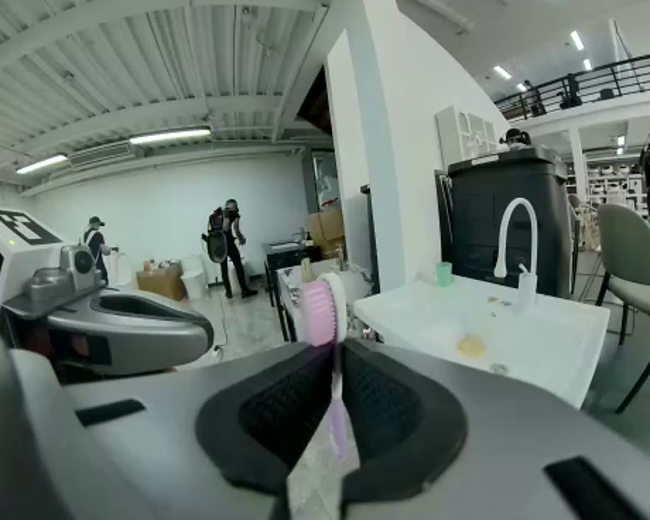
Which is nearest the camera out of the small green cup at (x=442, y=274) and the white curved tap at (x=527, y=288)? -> the white curved tap
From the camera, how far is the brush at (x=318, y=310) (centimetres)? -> 10.6 cm
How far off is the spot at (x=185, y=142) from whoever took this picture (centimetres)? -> 331.3 cm
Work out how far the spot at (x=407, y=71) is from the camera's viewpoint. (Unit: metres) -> 0.738 m
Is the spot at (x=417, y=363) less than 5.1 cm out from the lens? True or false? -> false
